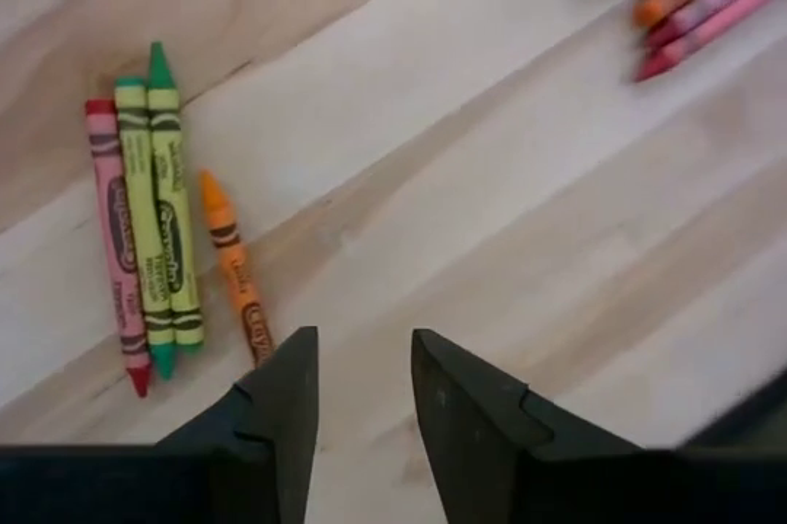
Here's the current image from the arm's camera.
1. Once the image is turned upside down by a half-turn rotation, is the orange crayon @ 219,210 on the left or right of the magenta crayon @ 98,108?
Left.
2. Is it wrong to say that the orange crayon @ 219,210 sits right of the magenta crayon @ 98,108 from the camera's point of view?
No.
